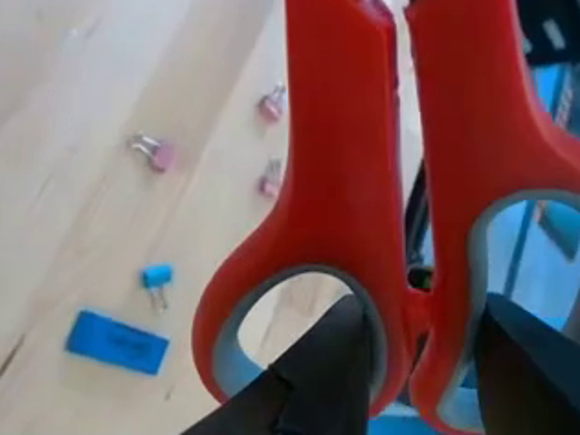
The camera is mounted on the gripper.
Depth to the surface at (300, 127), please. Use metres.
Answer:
Depth: 0.086 metres.
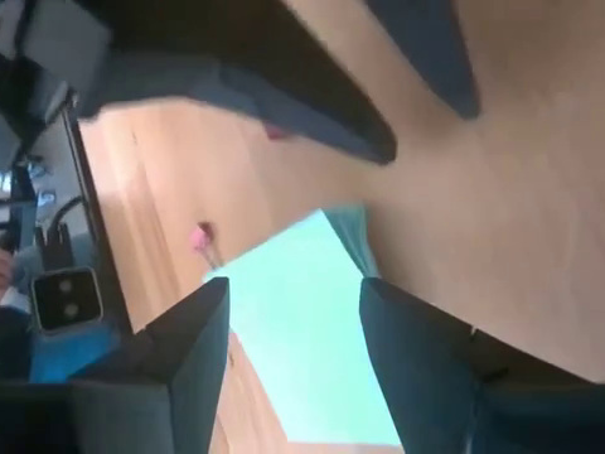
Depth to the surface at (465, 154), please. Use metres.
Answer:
Depth: 0.106 metres.
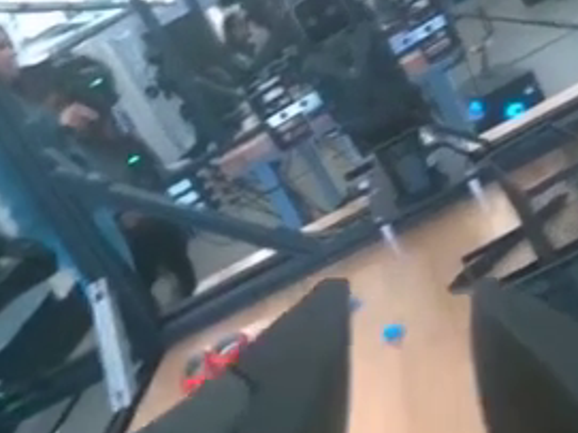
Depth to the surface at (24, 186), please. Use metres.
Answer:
Depth: 0.763 metres.
